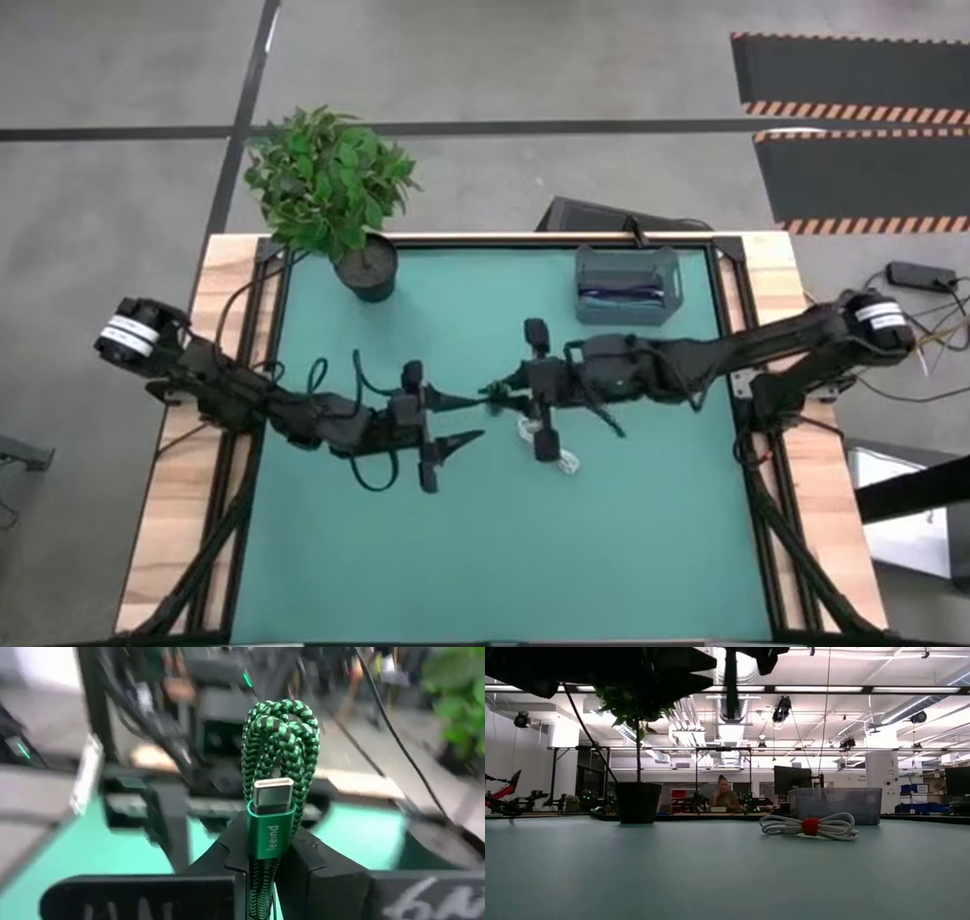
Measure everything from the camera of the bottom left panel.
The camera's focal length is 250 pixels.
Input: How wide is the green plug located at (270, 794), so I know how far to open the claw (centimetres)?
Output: about 1.3 centimeters
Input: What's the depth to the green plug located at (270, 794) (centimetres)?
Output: about 6.7 centimeters
